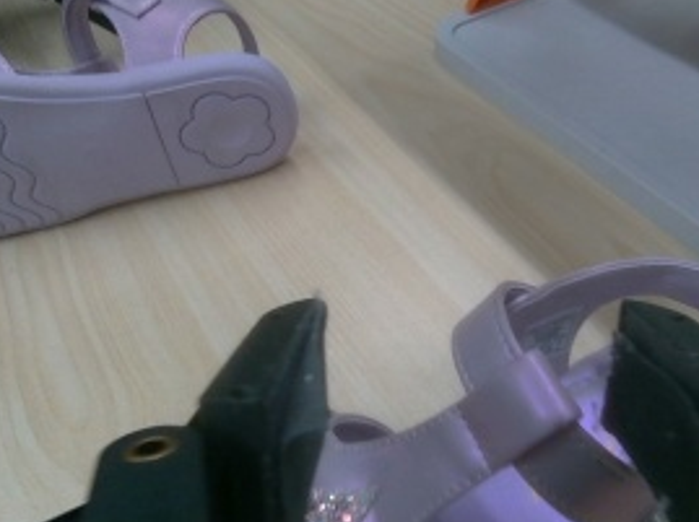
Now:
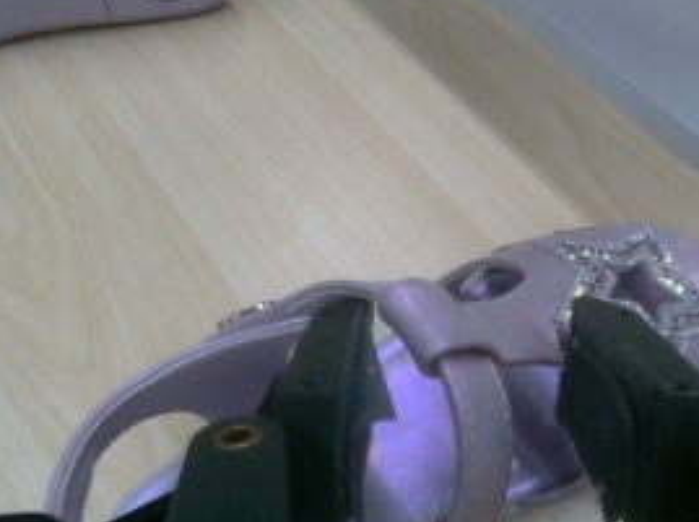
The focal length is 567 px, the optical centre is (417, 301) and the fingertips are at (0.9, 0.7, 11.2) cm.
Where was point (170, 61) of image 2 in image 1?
[231, 224]
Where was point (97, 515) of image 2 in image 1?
out of view
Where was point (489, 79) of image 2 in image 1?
[544, 222]
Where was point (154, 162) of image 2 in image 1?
[212, 332]
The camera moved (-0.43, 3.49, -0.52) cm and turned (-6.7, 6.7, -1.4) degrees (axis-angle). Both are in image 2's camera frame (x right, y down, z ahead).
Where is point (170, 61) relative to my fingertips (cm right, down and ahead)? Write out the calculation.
Match in image 1: (231, 224)
Lens distortion: small
Without the rotation = (231, 224) rotated by (6.7, -6.7, 1.4) degrees = (152, 144)
Shift in y = 144 - 61 = 83 px
Pixels from centre = 144 - 301 = -157 px
Depth = (focal length * move down - pixels from centre * move ahead) / shift = (567 * 3.49 - (-157) * (-0.52)) / 83 = (1978.83 - 81.64) / 83 = 1897.19 / 83 = 22.9 cm
Right of the camera ≈ -10.1 cm
Down from the camera ≈ -9.8 cm
From the fingertips = (right, down, depth) - fingertips = (-10.1, -9.8, 22.9) - (0.9, 0.7, 11.2) = (-11.0, -10.5, 11.7) cm
Between the fingers? no
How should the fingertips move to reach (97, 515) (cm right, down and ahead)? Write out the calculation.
Match in image 1: out of view, so can't triangulate
Estimated depth ≈ 13.4 cm
Right of the camera = (x - centre x) * depth / focal length = (97 - 417) * 13.4 / 567 = -7.6 cm
Down from the camera = (y - centre y) * depth / focal length = (515 - 301) * 13.4 / 567 = 5.1 cm
From the fingertips = (right, down, depth) - fingertips = (-7.6, 5.1, 13.4) - (0.9, 0.7, 11.2) = (-8.5, 4.4, 2.2) cm
Between the fingers? no
